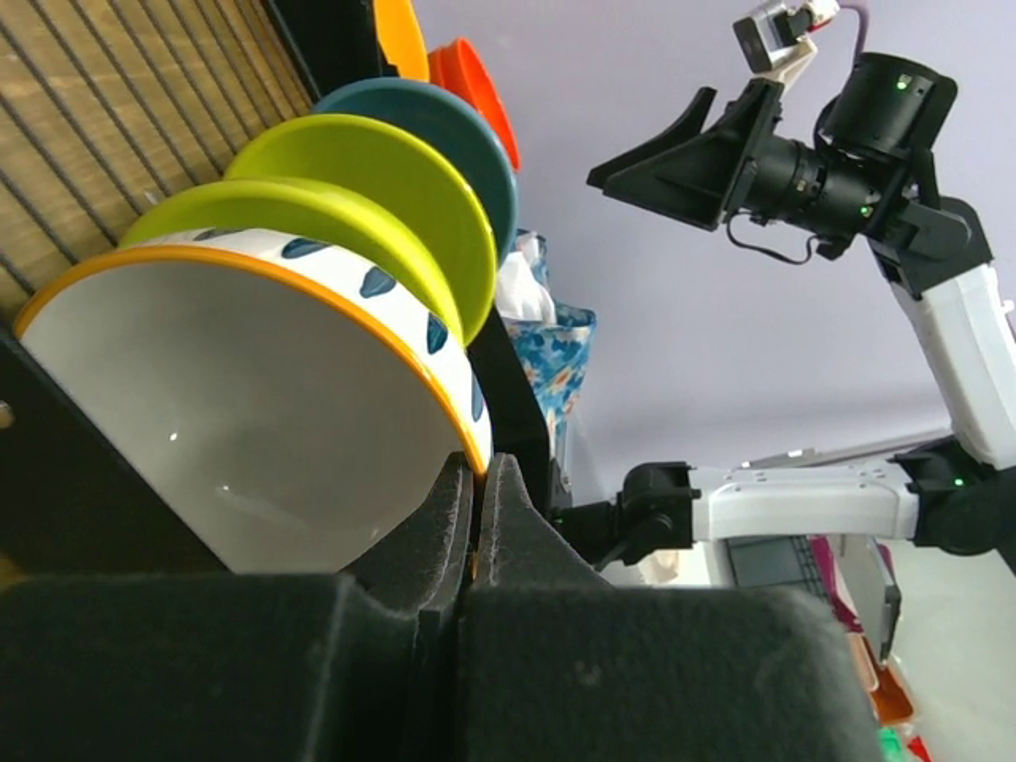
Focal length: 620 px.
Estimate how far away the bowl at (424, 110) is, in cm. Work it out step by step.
Actual span ≈ 9.2 cm
Edges: (359, 81), (517, 210)
Span in pixels = √((517 - 359)² + (210 - 81)²) = 204 px
Depth = focal length × actual span / span in pixels = 620 × 9.2 / 204 = 28.0 cm
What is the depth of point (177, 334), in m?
0.145
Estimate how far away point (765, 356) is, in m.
0.846
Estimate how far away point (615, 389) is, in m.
0.908
